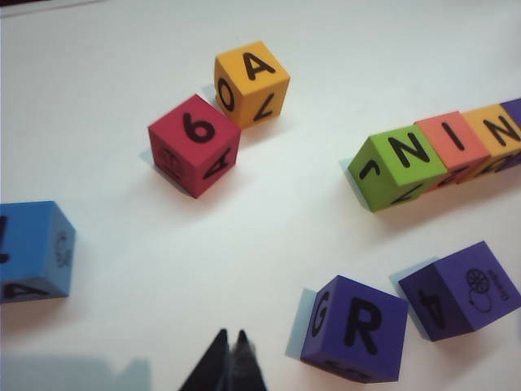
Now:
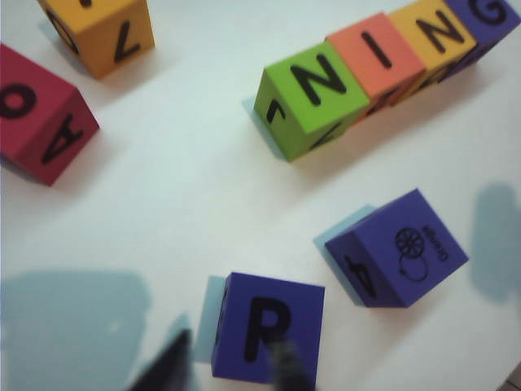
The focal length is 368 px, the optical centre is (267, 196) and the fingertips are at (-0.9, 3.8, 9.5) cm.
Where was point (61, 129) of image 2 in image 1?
[221, 157]
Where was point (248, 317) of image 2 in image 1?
[348, 312]
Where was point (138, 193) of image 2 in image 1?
[257, 214]
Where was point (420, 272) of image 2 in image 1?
[485, 305]
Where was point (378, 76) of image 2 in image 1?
[454, 154]
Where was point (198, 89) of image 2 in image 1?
[307, 148]
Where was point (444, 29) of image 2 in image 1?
[505, 130]
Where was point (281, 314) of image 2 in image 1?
[373, 316]
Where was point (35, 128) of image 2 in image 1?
[212, 151]
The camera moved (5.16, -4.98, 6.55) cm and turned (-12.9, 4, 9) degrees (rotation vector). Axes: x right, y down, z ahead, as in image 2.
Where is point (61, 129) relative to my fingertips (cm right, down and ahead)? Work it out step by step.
Same point in image 1: (221, 157)
Lens distortion: small
Without the rotation = (221, 157) rotated by (12.9, -4, -9) degrees = (179, 79)
Shift in x = 179 − 61 = 118 px
Pixels from centre = 179 − 267 = -88 px
Depth = (focal length × move right − pixels from centre × move ahead) ÷ shift = (368 × 5.16 − (-88) × 6.55) ÷ 118 = (1898.88 − (-576.4)) ÷ 118 = 2475.28 ÷ 118 = 21.0 cm
Right of the camera ≈ -11.6 cm
Down from the camera ≈ -3.8 cm
Offset = (right, down, depth) − fingertips = (-11.6, -3.8, 21.0) − (-0.9, 3.8, 9.5) = (-10.7, -7.6, 11.5) cm
Is that point where the fingertips would close? no
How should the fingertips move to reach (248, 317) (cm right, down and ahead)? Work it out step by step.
Same point in image 1: (348, 312)
Lens distortion: small
Without the rotation = (348, 312) rotated by (12.9, -4, -9) degrees = (329, 214)
Shift in y = 214 − 317 = -103 px
Pixels from centre = 214 − 196 = 18 px
Depth = (focal length × move down − pixels from centre × move ahead) ÷ shift = (368 × (-4.98) − 18 × 6.55) ÷ (-103) = (-1832.64 − 117.9) ÷ (-103) = -1950.54 ÷ (-103) = 18.9 cm
Right of the camera = (x − centre x) × depth ÷ focal length = (248 − 267) × 18.9 ÷ 368 = -1.0 cm
Down from the camera = (y − centre y) × depth ÷ focal length = (317 − 196) × 18.9 ÷ 368 = 6.2 cm
Offset = (right, down, depth) − fingertips = (-1.0, 6.2, 18.9) − (-0.9, 3.8, 9.5) = (-0.1, 2.4, 9.4) cm
Is that point where the fingertips would close? no
